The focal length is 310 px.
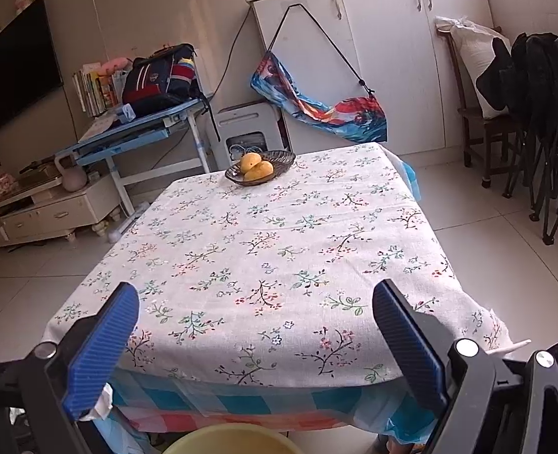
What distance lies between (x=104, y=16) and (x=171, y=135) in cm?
89.4

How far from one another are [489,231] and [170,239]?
3.351ft

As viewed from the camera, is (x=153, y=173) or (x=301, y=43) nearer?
(x=301, y=43)

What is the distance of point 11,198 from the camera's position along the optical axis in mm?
1616

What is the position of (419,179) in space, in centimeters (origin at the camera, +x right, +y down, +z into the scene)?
(67.3, -21.5, 136.6)

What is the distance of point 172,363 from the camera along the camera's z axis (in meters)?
0.284

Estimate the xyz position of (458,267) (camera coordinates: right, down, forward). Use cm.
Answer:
(55.6, 13.3, 84.4)

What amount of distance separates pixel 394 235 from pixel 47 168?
1989 millimetres

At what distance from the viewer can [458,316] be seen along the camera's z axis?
230mm

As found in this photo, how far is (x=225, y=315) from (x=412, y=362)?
24.1 cm

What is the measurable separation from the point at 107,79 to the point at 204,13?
26.41 inches

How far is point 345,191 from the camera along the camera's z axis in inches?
19.23

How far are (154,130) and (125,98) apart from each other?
8.60 inches

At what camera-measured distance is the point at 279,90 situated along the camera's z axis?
1.292 m

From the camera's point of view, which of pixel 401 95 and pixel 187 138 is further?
pixel 187 138

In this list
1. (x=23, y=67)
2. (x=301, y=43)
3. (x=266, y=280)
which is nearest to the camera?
(x=266, y=280)

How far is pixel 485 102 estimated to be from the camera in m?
1.007

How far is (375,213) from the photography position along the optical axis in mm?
406

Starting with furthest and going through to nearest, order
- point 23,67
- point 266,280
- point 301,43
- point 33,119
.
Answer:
point 33,119, point 23,67, point 301,43, point 266,280

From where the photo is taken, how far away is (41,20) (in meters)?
1.255

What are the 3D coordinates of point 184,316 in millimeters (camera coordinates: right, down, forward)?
(-99, 96, 311)

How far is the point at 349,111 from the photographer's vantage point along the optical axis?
1306mm

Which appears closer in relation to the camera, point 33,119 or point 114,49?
point 114,49
